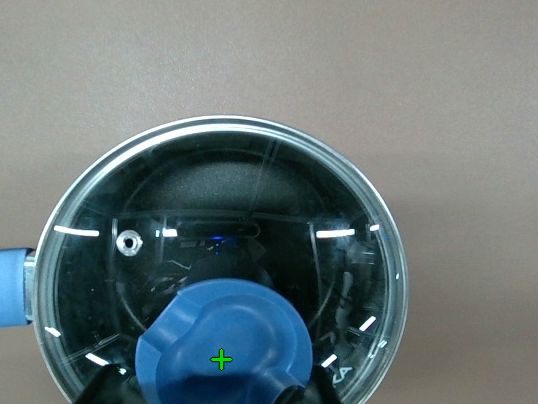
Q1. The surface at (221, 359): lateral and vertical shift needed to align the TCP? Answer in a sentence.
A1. That's 0.2 inches right and 0.8 inches up.

